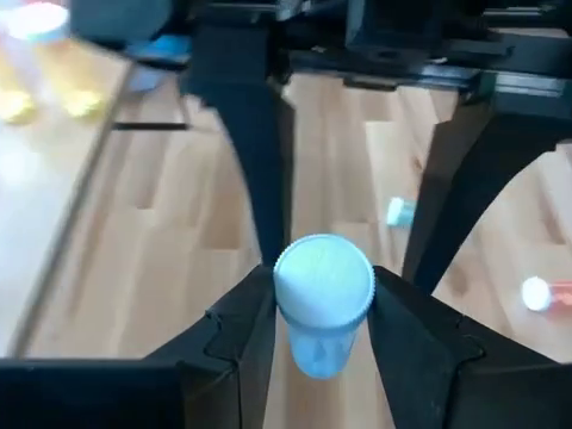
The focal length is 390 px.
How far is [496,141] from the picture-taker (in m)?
0.11

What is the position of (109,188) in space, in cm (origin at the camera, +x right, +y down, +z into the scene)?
(-18.2, -2.6, 39.9)

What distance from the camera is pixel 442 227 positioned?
123 millimetres

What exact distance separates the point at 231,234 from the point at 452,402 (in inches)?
12.47

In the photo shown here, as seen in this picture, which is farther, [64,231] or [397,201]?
[397,201]

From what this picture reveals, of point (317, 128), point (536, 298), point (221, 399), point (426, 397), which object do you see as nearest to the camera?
point (221, 399)

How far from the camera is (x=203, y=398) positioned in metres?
0.04

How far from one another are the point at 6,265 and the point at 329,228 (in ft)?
0.84

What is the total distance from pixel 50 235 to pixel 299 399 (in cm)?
20.4

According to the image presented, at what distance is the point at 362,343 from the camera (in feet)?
1.01

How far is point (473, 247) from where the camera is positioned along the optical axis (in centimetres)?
35.7

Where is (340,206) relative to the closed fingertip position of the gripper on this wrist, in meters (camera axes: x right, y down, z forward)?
(0.042, -0.028, 0.275)

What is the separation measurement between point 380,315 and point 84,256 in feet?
1.11

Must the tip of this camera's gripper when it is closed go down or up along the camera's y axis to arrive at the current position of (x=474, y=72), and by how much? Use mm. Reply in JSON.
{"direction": "up", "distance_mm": 64}

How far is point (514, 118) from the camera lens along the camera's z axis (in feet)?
0.37

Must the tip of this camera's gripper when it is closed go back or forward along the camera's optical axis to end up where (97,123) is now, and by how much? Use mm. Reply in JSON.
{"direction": "forward", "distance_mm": 136}

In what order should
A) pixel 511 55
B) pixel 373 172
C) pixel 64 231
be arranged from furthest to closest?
pixel 373 172, pixel 64 231, pixel 511 55

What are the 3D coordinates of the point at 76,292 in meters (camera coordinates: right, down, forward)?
(-0.182, 0.068, 0.336)

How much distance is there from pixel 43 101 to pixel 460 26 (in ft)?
0.84

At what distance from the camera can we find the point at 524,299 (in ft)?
1.07

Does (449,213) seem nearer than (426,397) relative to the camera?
No

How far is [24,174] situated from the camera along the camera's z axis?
0.22 meters

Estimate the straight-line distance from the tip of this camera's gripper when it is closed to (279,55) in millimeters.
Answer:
72

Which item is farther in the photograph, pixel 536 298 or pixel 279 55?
pixel 536 298

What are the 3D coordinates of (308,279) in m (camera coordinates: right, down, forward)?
(0.006, 0.016, 0.096)

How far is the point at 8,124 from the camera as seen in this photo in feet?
0.80

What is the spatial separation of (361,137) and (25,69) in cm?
31.6
